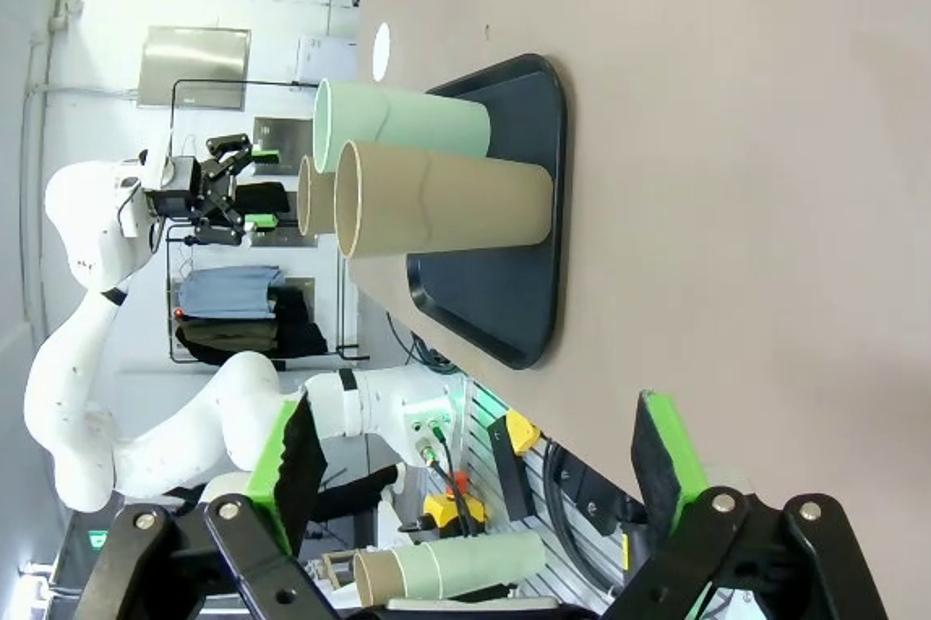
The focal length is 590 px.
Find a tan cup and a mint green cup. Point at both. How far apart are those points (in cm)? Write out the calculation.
Tan cup: pixel (404, 198), depth ≈ 39.1 cm
Mint green cup: pixel (354, 112), depth ≈ 48.5 cm
Gap across the image ≈ 9.9 cm
Depth gap = 48.5 - 39.1 = 9.4 cm
Distance = √(gap across the image² + depth gap²) = √(9.9² + 9.4²) = 13.7 cm
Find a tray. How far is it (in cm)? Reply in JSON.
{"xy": [495, 296], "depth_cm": 54.4}
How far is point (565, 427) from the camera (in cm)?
44.0
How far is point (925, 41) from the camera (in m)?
0.183
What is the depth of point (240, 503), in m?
0.090
